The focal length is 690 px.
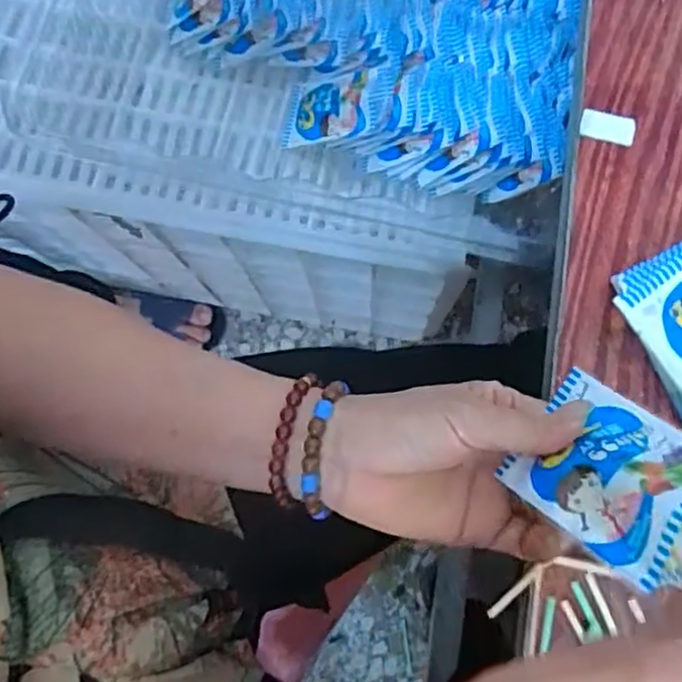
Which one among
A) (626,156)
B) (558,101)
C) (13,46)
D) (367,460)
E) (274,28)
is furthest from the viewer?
(13,46)

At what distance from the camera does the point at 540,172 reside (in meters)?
0.551

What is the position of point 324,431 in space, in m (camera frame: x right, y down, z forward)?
(-0.007, 0.041, 0.327)

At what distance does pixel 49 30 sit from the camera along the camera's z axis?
2.205 feet

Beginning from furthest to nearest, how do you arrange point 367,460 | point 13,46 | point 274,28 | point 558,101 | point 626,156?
point 13,46 > point 274,28 > point 558,101 > point 626,156 > point 367,460

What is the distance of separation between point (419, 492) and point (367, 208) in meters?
0.345

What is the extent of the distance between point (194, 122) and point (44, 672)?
466 mm

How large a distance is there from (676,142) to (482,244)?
22.0 centimetres

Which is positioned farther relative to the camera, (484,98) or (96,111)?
(96,111)

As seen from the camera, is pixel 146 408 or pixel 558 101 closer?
pixel 146 408

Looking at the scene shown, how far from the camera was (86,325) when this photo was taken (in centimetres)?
35.2

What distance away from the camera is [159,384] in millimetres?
350

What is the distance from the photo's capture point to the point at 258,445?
335mm

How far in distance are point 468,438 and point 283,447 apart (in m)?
0.086

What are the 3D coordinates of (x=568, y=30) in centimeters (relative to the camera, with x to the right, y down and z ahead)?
(19.2, -26.2, 54.8)

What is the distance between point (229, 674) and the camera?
0.420 m

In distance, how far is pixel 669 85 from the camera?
0.398 metres

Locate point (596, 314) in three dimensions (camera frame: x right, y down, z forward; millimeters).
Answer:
(145, -15, 381)

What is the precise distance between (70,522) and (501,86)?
0.442 meters

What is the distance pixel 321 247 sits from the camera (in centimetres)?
62.9

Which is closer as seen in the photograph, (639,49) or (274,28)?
(639,49)

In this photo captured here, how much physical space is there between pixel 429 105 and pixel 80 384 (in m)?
0.355

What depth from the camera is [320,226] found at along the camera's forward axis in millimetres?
626
